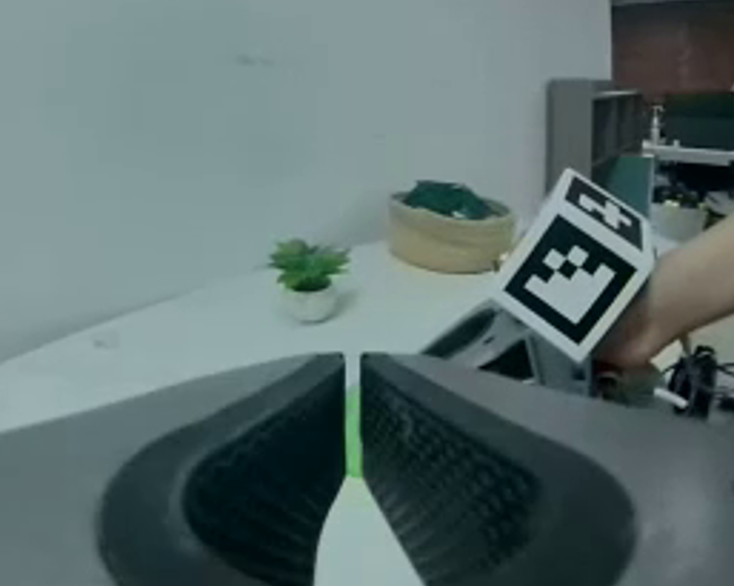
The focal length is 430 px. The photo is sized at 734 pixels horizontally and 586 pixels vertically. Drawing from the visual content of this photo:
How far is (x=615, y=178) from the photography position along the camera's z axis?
1489 mm

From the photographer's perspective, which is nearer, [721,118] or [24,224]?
[24,224]

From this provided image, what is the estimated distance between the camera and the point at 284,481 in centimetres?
9.1

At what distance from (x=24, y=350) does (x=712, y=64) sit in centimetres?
573.2

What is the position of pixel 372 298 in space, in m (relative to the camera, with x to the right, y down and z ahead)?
(0.008, 0.008, 0.584)

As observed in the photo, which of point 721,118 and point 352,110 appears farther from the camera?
point 721,118

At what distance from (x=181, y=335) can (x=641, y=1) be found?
18.412 feet

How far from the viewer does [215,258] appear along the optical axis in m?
0.60

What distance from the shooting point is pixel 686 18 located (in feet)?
11.46

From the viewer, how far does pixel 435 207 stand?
67.2 cm

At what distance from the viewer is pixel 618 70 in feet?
13.44

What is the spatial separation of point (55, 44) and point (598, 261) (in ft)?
1.80

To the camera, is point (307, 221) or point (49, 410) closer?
point (49, 410)

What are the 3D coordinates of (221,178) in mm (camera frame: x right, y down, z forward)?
(-204, -151, 564)

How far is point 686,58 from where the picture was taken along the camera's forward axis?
3668mm

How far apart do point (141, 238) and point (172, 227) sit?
4.5 cm

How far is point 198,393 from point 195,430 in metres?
0.02

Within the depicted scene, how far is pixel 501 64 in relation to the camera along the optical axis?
3.212 feet

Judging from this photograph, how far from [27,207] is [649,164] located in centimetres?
179.0

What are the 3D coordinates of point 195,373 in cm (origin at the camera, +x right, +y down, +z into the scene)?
(-17.1, 8.8, 43.9)

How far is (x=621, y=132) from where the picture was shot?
4.740 ft

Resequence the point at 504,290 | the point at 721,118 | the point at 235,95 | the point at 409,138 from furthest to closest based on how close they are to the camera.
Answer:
the point at 721,118
the point at 409,138
the point at 235,95
the point at 504,290

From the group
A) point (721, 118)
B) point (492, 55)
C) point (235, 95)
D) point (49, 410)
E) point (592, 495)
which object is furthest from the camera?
point (721, 118)
